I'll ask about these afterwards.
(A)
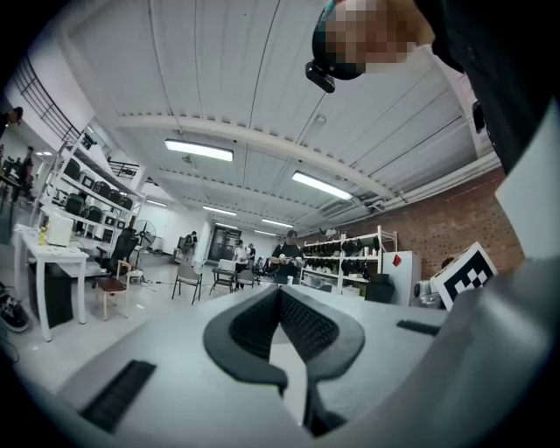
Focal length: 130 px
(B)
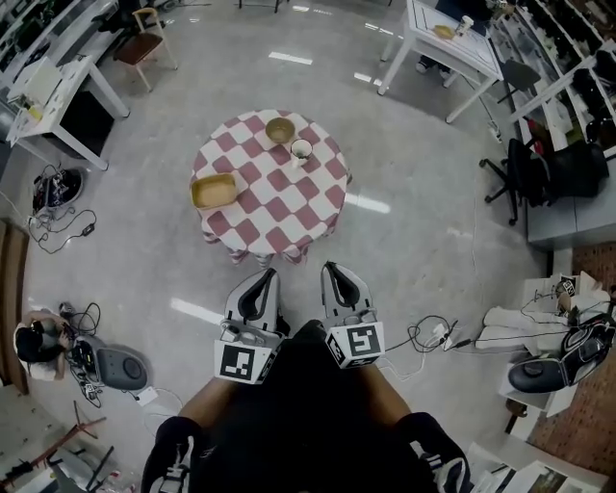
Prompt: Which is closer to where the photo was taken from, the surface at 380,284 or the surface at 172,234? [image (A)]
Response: The surface at 380,284.

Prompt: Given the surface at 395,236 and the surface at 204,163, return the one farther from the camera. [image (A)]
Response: The surface at 204,163.

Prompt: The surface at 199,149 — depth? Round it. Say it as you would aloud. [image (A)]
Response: Five feet.

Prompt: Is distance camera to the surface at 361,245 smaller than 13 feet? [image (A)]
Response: Yes.

